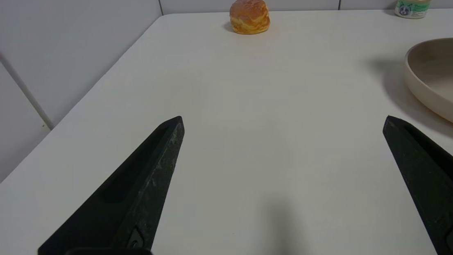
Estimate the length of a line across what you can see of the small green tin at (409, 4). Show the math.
True size ≈ 6.6 cm
Edge pixels: (396, 2), (428, 8)
Size in pixels = √((428 - 396)² + (8 - 2)²) = 33 px
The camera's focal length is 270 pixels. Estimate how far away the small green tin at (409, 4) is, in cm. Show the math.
Depth = focal length × true size / size in pixels = 270 × 6.6 / 33 = 54.0 cm
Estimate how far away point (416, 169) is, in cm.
10.4
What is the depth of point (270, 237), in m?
0.213
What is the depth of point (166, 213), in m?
0.231
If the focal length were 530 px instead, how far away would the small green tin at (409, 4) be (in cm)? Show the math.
Depth = focal length × true size / size in pixels = 530 × 6.6 / 33 = 106.0 cm
